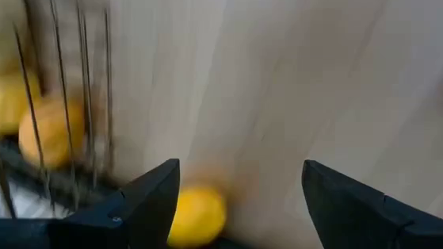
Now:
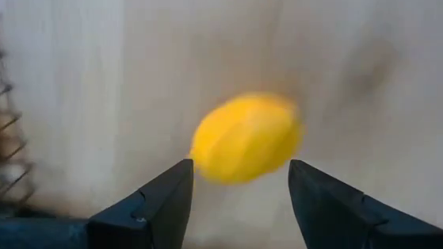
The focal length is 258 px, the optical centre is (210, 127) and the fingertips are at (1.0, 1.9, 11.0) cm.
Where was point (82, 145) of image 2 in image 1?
[164, 127]
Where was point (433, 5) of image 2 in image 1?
out of view
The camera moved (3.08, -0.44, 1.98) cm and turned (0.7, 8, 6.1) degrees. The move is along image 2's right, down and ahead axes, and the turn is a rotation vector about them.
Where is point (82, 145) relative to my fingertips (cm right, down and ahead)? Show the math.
In image 1: (164, 127)
Lens distortion: small
Without the rotation = (164, 127) rotated by (-0.7, -8, -6.1) degrees = (126, 137)
Disparity in x = 126 - 82 = 44 px
Pixels from centre = 126 - 210 = -84 px
Depth = (focal length × move right - pixels from centre × move ahead) / disparity = (258 × 3.08 - (-84) × 1.98) / 44 = (794.64 - (-166.32)) / 44 = 960.96 / 44 = 21.8 cm
Right of the camera = (x - centre x) × depth / focal length = (82 - 210) × 21.8 / 258 = -10.8 cm
Down from the camera = (y - centre y) × depth / focal length = (145 - 127) × 21.8 / 258 = 1.5 cm
From the fingertips = (right, down, depth) - fingertips = (-10.8, 1.5, 21.8) - (1.0, 1.9, 11.0) = (-11.8, -0.4, 10.8) cm
Between the fingers? no
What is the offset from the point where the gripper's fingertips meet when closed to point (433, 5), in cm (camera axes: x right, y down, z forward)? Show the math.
In image 1: out of view, so can't triangulate
Depth ≈ 13.3 cm
Right of the camera ≈ 11.6 cm
Down from the camera ≈ -6.4 cm
From the fingertips = (right, down, depth) - fingertips = (11.6, -6.4, 13.3) - (1.0, 1.9, 11.0) = (10.6, -8.3, 2.3) cm
Between the fingers? no
